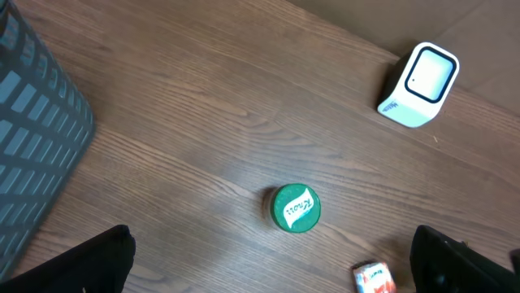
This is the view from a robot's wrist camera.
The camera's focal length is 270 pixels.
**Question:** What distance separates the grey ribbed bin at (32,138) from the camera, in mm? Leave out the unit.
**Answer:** 255

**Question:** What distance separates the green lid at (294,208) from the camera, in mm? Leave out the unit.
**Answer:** 346

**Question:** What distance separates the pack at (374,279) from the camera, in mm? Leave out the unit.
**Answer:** 409

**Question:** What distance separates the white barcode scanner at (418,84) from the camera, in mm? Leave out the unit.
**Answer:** 450

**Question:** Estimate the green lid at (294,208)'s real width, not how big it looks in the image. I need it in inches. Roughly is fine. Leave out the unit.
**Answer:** 3

